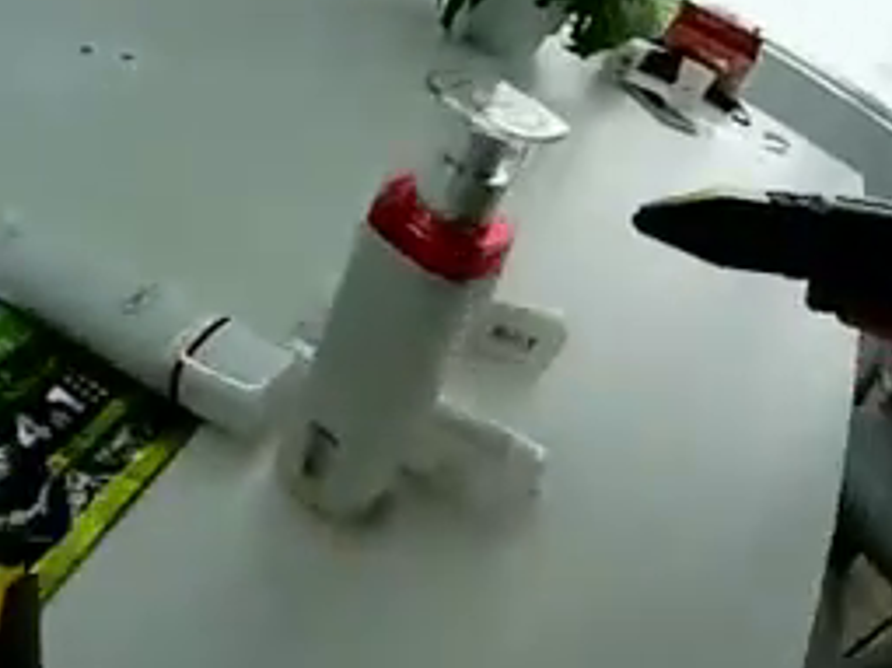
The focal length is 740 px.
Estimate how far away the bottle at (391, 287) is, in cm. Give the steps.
True size ≈ 3.8 cm
Edges: (348, 268), (466, 321)
Size in the image = √((466 − 348)² + (321 − 268)²) = 129 px
Depth = focal length × true size / size in the image = 740 × 3.8 / 129 = 21.8 cm
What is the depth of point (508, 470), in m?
0.29
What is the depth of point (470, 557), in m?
0.27
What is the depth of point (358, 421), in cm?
23.5
